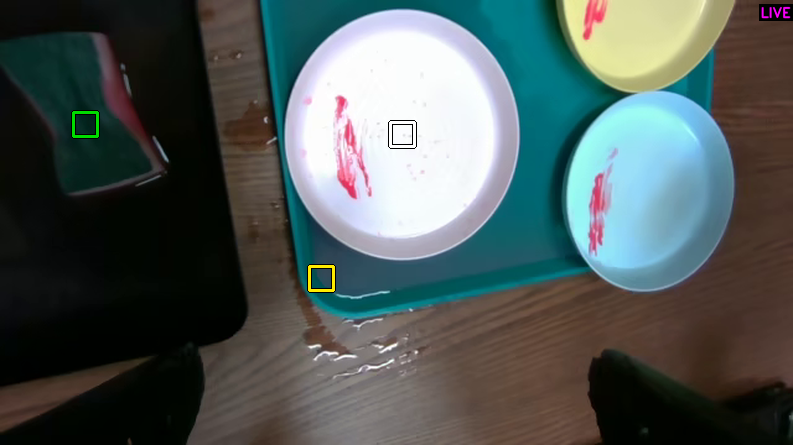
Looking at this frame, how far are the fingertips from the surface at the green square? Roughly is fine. About 25 cm.
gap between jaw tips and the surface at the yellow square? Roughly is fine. About 24 cm.
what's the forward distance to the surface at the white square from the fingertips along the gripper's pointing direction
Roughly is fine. About 25 cm.
